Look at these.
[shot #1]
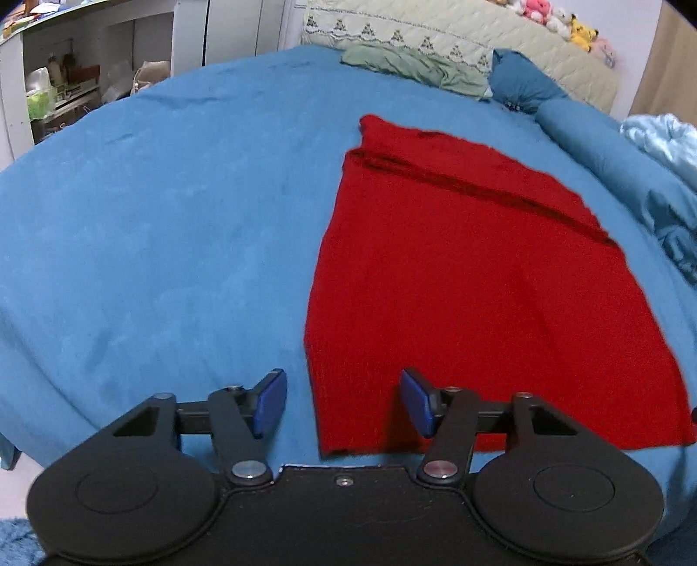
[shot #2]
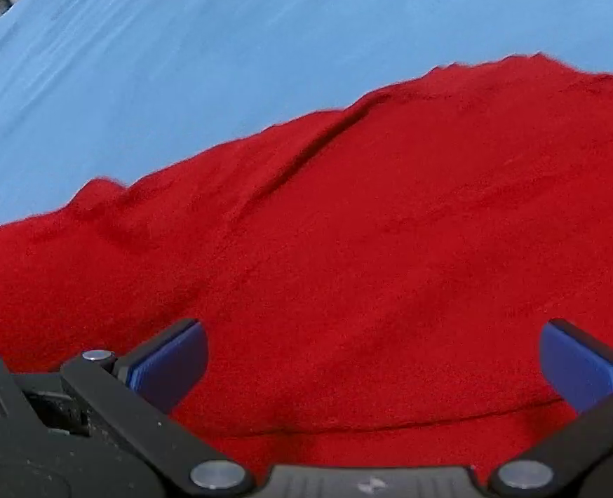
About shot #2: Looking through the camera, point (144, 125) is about 39.6 centimetres away.
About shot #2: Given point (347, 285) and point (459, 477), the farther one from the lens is point (347, 285).
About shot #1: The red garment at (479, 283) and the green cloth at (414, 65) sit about 125.0 centimetres from each other.
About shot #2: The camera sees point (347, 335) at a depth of 23.7 centimetres.
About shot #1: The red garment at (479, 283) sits 25.0 centimetres from the camera.
